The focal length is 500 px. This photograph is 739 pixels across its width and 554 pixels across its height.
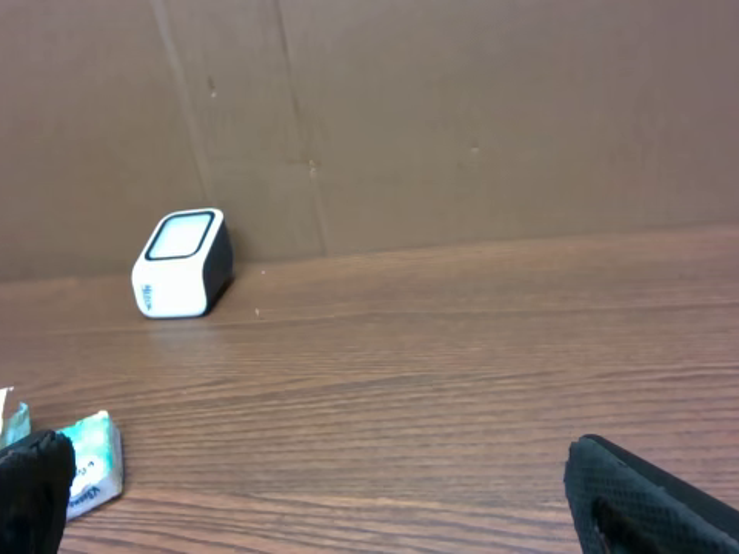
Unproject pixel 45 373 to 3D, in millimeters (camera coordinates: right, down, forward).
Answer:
(-333, 99, 485)

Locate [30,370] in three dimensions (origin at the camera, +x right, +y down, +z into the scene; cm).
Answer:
(-35.7, 9.8, 49.5)

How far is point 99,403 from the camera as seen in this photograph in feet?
1.401

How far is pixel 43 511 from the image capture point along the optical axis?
79 mm

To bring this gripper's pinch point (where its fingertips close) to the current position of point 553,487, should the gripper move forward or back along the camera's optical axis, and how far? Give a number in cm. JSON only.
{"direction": "forward", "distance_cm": 20.5}

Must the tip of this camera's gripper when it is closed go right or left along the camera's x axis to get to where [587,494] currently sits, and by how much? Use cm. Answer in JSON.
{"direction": "right", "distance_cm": 4.7}

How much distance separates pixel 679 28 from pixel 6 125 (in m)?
0.806

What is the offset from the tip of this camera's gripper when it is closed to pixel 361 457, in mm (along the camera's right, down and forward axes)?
(2, 87, 242)

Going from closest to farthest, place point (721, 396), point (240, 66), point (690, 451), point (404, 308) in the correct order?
1. point (690, 451)
2. point (721, 396)
3. point (404, 308)
4. point (240, 66)

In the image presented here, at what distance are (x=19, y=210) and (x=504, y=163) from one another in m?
0.688

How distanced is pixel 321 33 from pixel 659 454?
0.489 metres

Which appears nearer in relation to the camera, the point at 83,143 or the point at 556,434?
the point at 556,434

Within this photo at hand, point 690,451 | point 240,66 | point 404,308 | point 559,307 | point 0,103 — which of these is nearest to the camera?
point 690,451

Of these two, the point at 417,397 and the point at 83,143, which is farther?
the point at 83,143

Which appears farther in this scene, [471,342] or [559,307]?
[559,307]

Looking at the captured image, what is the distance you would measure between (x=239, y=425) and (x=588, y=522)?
32.8 centimetres

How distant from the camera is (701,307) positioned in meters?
0.441

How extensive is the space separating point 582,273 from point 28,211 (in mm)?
751

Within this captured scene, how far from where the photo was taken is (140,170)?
64.2cm

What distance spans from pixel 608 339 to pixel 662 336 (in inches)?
1.57

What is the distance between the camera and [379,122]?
0.572 meters

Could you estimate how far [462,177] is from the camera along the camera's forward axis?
23.17 inches

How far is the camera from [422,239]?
0.631m

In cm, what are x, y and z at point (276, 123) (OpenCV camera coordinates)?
(-11.2, -18.3, 58.8)

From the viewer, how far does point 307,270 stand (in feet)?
2.041

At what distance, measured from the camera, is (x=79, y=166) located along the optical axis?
65.4 centimetres

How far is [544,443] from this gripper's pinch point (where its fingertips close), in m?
0.272
